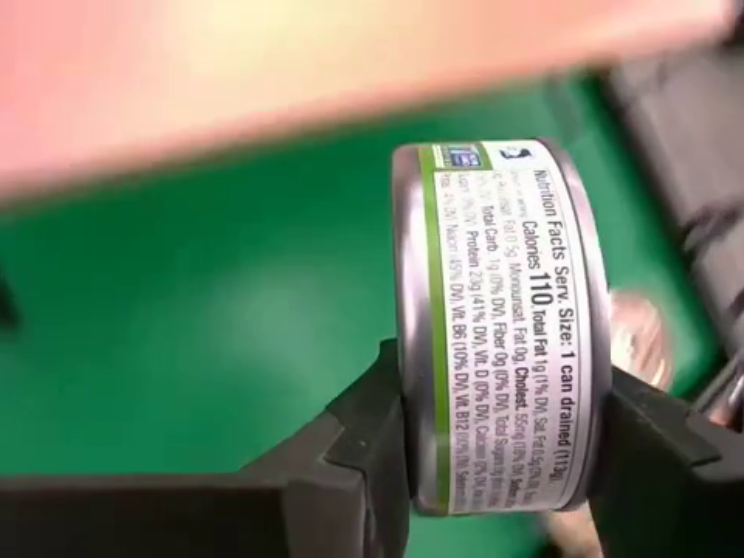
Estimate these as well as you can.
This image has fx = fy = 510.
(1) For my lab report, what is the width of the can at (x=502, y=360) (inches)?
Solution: about 1.3 in
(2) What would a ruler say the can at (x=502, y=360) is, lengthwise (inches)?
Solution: about 2.7 in
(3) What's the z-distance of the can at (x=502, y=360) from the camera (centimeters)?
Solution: about 7.8 cm
